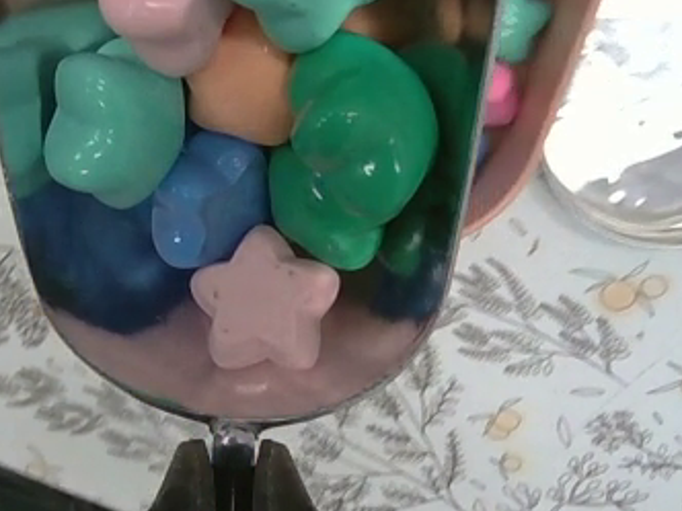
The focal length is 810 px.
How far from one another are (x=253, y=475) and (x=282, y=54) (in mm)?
60

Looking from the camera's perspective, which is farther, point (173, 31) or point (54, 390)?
point (54, 390)

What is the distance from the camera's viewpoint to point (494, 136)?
0.240 m

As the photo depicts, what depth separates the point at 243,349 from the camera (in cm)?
11.9

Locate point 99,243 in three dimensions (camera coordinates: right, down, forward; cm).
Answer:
(-3.4, -0.2, 11.2)

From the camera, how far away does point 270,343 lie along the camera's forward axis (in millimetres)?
119

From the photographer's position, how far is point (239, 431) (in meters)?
0.125

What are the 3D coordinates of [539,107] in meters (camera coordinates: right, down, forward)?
(0.050, -0.037, 0.219)

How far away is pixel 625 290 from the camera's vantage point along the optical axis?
0.917 ft

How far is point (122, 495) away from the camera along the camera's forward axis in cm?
32.1

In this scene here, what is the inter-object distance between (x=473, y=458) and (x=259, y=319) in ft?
0.696

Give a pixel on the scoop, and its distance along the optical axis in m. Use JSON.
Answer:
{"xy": [231, 395], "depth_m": 0.121}

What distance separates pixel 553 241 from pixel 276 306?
6.83 inches

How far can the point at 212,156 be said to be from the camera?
11.2 cm

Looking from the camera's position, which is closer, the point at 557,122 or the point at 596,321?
the point at 557,122

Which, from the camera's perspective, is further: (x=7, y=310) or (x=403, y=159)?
(x=7, y=310)

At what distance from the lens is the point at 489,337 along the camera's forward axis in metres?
0.288

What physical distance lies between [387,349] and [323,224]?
2.4 cm
